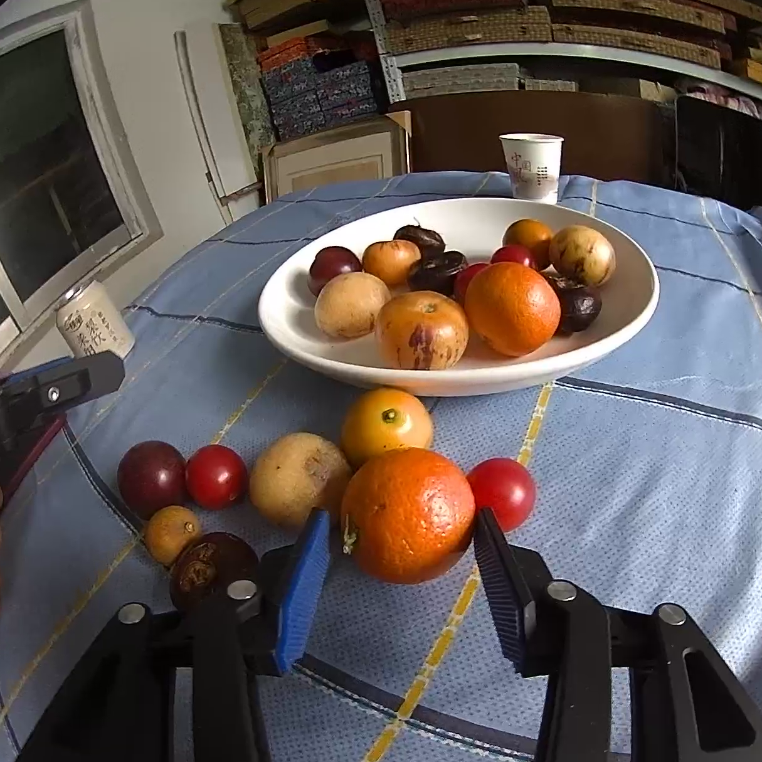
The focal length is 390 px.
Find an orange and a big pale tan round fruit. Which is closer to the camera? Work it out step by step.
Orange: pixel (409, 502), depth ≈ 11.0 cm
Big pale tan round fruit: pixel (301, 471), depth ≈ 13.9 cm
Depths: 11.0 < 13.9
Closer: orange
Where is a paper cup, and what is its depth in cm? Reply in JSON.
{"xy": [532, 157], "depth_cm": 33.3}
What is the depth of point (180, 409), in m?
0.232
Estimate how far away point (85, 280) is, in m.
0.910
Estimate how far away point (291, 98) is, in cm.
114.3
